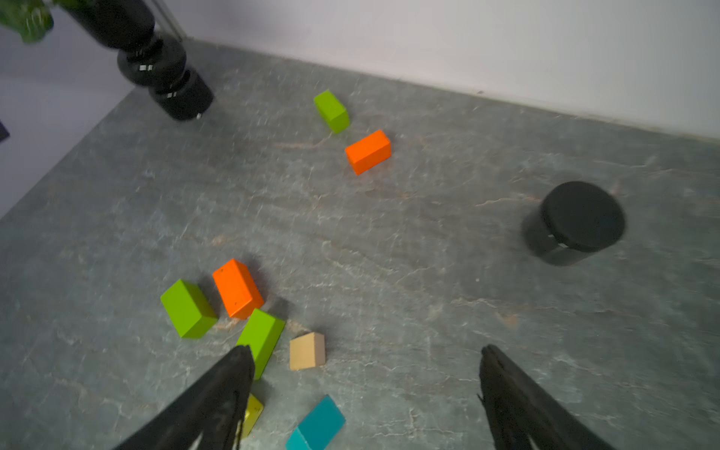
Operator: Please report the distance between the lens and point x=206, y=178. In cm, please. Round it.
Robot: 43 centimetres
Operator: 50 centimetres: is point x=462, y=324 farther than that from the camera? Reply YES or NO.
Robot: NO
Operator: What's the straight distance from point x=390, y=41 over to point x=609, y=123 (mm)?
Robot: 344 millimetres
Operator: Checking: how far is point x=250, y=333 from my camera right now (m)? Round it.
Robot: 0.28 metres
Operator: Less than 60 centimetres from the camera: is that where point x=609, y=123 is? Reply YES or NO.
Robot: YES
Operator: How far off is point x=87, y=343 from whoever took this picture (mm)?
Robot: 329 millimetres
